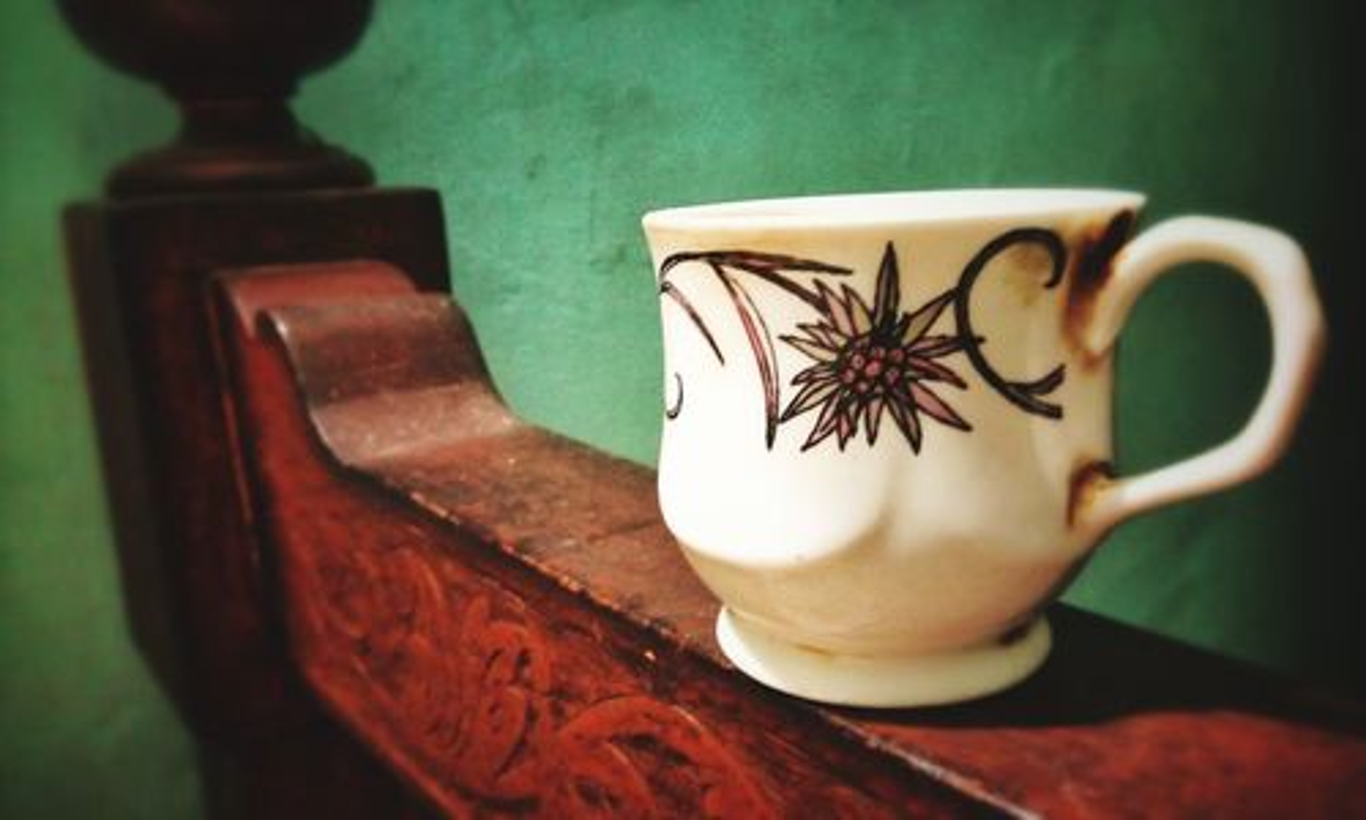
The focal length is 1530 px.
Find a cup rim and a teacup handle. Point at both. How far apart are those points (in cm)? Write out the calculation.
Cup rim: at (894, 206), depth ≈ 29.0 cm
Teacup handle: at (1285, 364), depth ≈ 21.9 cm
Gap across the image ≈ 5.6 cm
Depth gap = 29.0 - 21.9 = 7.1 cm
Straight-line distance = √(gap across the image² + depth gap²) = √(5.6² + 7.1²) = 9.0 cm
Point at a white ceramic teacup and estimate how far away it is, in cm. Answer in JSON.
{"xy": [924, 419], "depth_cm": 23.6}
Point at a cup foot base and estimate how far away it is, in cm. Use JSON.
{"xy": [883, 671], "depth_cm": 25.2}
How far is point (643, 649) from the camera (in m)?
0.30
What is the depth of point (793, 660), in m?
0.26
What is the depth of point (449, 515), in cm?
35.7
